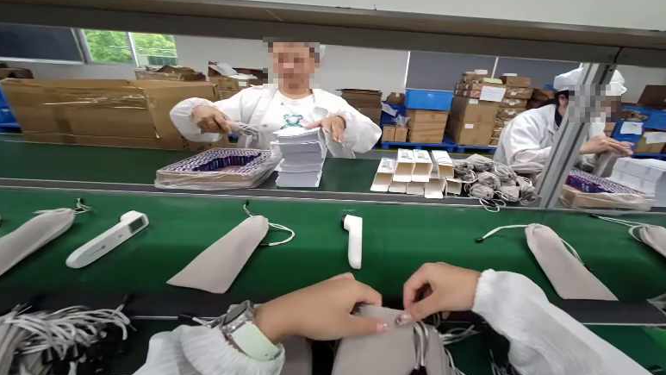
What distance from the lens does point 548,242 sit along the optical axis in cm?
46.8

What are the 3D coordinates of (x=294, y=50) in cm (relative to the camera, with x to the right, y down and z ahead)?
(-13.6, -64.2, 88.2)

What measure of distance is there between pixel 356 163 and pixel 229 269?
70.5 centimetres

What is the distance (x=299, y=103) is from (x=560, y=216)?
0.969 meters

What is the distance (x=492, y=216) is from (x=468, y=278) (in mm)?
405

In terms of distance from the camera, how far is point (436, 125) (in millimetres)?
3115

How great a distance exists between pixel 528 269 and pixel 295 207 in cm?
49.2

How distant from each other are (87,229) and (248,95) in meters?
0.669

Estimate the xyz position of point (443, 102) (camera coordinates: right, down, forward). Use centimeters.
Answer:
(137.8, -140.5, 297.9)

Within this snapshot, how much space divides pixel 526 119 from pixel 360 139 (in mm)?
680

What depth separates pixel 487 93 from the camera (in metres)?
2.763

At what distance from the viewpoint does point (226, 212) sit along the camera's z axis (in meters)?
0.672

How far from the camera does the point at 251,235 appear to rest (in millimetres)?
520

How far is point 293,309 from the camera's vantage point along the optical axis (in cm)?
26.2

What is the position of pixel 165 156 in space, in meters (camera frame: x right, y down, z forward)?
(-0.692, -0.190, 1.247)

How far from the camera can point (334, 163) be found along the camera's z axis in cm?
110.4

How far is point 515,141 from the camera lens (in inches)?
36.05

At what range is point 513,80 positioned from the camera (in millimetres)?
2659
